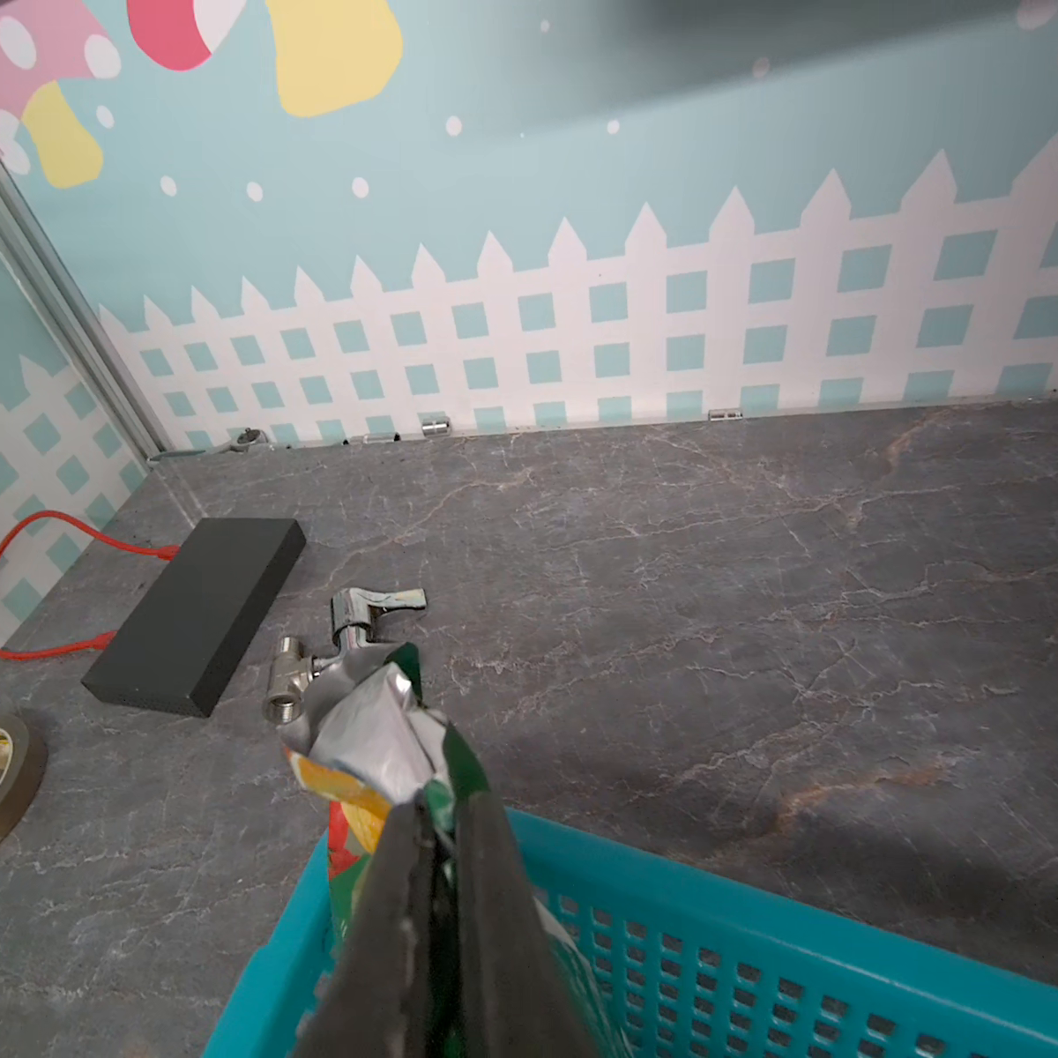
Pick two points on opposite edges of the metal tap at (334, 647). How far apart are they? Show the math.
Real span ≈ 11.9 cm
Edge pixels: (265, 703), (408, 588)
Span in pixels = √((408 - 265)² + (703 - 588)²) = 184 px
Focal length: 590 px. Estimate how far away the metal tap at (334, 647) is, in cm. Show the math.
Depth = focal length × real span / span in pixels = 590 × 11.9 / 184 = 38.2 cm
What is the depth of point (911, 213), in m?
0.409
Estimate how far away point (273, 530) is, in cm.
48.9
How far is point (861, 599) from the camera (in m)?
0.346
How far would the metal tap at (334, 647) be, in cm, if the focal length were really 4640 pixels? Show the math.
Depth = focal length × real span / span in pixels = 4640 × 11.9 / 184 = 300.1 cm
